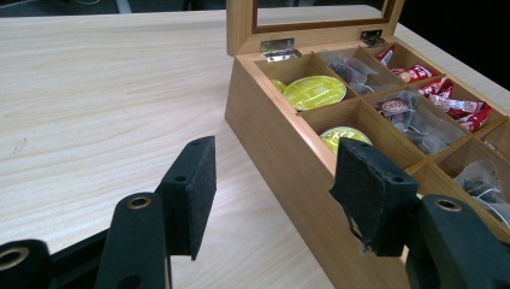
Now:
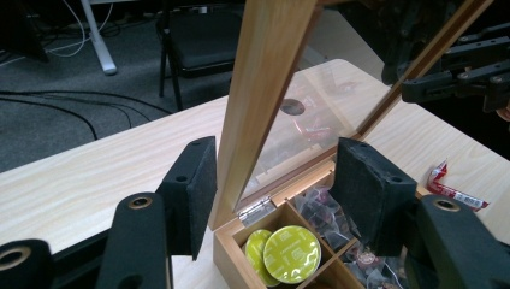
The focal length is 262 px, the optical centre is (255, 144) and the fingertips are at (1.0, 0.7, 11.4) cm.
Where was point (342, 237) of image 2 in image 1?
[366, 88]
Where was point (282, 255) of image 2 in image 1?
[303, 93]
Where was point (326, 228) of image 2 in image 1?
[351, 82]
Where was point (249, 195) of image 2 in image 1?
[268, 25]
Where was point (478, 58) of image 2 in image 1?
out of view
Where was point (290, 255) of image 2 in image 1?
[312, 92]
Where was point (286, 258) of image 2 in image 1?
[308, 94]
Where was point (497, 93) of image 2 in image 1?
out of view
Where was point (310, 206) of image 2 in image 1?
[336, 65]
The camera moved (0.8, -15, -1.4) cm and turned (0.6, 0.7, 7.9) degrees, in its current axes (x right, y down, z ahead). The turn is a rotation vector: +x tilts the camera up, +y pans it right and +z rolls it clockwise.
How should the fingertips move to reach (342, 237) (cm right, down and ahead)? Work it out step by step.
Match in image 1: (366, 88)
Lens distortion: small
Corrected for the turn = (366, 88) rotated by (-0.6, -0.7, -7.9) degrees = (354, 77)
Shift in y = 77 − 237 = -160 px
Pixels from centre = 77 − 144 = -67 px
Depth = (focal length × move down − pixels from centre × move ahead) ÷ shift = (262 × (-15) − (-67) × (-1.4)) ÷ (-160) = (-3930 − 93.8) ÷ (-160) = -4023.8 ÷ (-160) = 25.1 cm
Right of the camera = (x − centre x) × depth ÷ focal length = (342 − 255) × 25.1 ÷ 262 = 8.3 cm
Down from the camera = (y − centre y) × depth ÷ focal length = (237 − 144) × 25.1 ÷ 262 = 8.9 cm
From the fingertips = (right, down, depth) − fingertips = (8.3, 8.9, 25.1) − (1.0, 0.7, 11.4) = (7.3, 8.2, 13.7) cm
Between the fingers? no
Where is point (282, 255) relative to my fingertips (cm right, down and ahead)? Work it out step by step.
Match in image 1: (303, 93)
Lens distortion: small
Corrected for the turn = (303, 93) rotated by (-0.6, -0.7, -7.9) degrees = (292, 90)
Shift in y = 90 − 255 = -165 px
Pixels from centre = 90 − 144 = -54 px
Depth = (focal length × move down − pixels from centre × move ahead) ÷ shift = (262 × (-15) − (-54) × (-1.4)) ÷ (-165) = (-3930 − 75.6) ÷ (-165) = -4005.6 ÷ (-165) = 24.3 cm
Right of the camera = (x − centre x) × depth ÷ focal length = (282 − 255) × 24.3 ÷ 262 = 2.5 cm
Down from the camera = (y − centre y) × depth ÷ focal length = (255 − 144) × 24.3 ÷ 262 = 10.3 cm
From the fingertips = (right, down, depth) − fingertips = (2.5, 10.3, 24.3) − (1.0, 0.7, 11.4) = (1.5, 9.6, 12.9) cm
Between the fingers? no
